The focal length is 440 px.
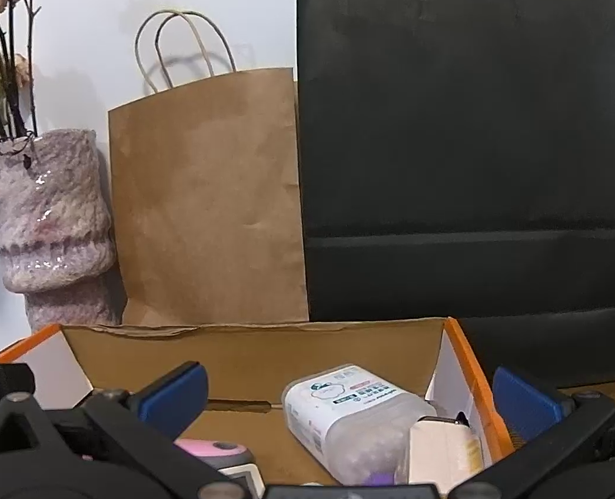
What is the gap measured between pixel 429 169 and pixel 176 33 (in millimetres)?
310

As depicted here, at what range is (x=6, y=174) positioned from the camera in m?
0.34

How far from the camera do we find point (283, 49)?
15.53 inches

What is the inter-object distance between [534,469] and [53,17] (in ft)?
2.04

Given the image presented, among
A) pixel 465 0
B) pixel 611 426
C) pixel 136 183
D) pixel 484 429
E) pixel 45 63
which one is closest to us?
pixel 611 426

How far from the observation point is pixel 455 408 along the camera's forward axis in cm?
22.2

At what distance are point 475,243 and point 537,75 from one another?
13.1cm

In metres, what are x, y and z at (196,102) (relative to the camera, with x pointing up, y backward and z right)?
(0.130, -0.365, -0.100)

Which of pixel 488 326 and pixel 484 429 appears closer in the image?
pixel 484 429

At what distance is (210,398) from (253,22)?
350mm

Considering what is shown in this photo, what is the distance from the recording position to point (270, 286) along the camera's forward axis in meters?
0.36

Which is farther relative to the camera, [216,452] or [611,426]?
[216,452]

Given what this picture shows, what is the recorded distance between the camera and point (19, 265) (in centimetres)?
35.3

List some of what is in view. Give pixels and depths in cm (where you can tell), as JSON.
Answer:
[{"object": "box", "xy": [475, 368], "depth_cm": 20.9}, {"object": "cream block", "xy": [439, 450]}]

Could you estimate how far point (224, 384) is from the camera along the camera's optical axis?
1.059 ft

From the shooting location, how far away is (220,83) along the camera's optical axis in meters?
0.36

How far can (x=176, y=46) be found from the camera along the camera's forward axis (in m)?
0.41

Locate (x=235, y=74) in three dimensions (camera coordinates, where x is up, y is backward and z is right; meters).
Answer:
(0.150, -0.352, -0.064)
